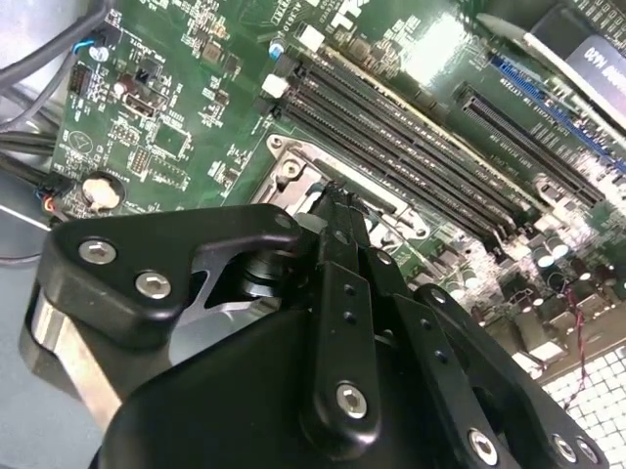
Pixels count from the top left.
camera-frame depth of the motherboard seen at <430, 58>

6.4 inches.

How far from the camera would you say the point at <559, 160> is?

7.1 inches.

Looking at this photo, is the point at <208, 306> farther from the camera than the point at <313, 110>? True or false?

False.

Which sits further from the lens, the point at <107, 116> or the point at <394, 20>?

The point at <107, 116>.

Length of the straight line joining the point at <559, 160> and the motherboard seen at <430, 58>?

3.1 inches.

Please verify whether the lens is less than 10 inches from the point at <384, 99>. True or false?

True.

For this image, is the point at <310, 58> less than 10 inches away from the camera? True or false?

True.

